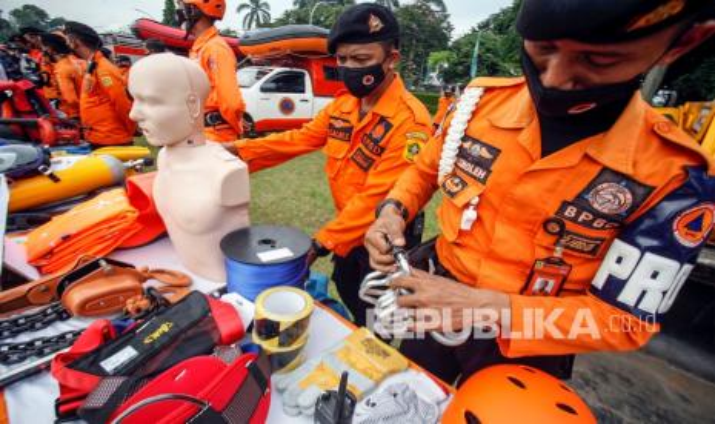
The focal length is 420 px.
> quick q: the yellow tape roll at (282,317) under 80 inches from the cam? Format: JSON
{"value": true}
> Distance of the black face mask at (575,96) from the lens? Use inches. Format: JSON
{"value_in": 27.6}
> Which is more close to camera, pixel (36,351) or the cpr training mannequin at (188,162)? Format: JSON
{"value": "pixel (36,351)"}
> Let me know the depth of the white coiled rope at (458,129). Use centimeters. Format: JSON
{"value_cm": 95.2}
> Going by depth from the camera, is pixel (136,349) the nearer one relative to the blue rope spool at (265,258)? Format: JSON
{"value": true}
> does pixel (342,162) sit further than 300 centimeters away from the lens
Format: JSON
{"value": false}
